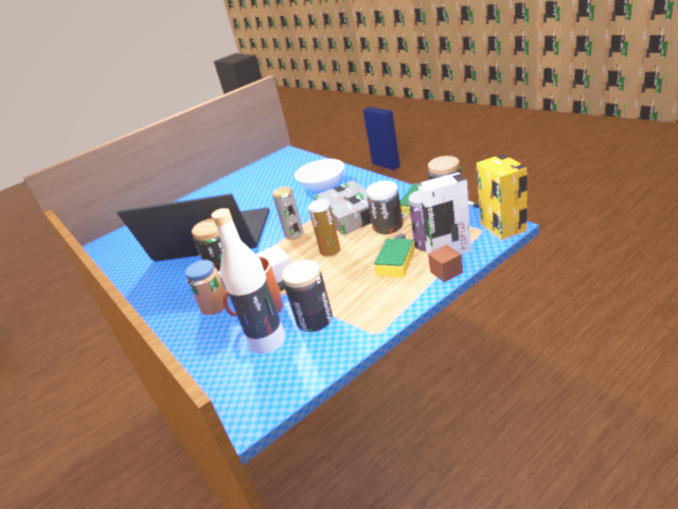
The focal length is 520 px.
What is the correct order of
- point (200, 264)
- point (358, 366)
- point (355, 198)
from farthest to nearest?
point (355, 198)
point (200, 264)
point (358, 366)

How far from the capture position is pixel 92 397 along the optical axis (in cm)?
213.0

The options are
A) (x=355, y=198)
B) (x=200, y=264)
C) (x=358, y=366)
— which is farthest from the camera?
(x=355, y=198)

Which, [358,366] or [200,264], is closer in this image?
[358,366]

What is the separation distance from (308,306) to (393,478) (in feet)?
2.786

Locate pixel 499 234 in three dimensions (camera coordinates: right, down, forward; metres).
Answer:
(0.360, -0.044, 1.177)

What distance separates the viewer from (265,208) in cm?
151.7

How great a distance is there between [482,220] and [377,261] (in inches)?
11.27

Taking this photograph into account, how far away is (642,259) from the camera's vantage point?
7.159ft

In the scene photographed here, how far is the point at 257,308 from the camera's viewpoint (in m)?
0.962

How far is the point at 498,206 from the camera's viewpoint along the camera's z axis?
1137 millimetres

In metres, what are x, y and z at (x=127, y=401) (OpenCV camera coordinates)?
(-0.852, 0.591, 2.071)

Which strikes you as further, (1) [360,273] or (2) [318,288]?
(1) [360,273]

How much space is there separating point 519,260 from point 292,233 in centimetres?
135.4

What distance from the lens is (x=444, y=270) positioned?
42.45 inches

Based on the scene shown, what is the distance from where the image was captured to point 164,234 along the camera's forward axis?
132.4cm

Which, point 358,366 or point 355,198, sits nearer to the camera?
point 358,366

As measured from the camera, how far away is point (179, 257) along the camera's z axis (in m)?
1.392

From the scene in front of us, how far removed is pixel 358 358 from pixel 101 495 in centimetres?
129.0

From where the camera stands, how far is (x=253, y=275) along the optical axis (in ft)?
3.051

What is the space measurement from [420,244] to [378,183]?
19.5cm

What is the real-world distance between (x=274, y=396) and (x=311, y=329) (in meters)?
0.161

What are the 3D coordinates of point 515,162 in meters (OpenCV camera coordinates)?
(0.380, -0.197, 1.129)
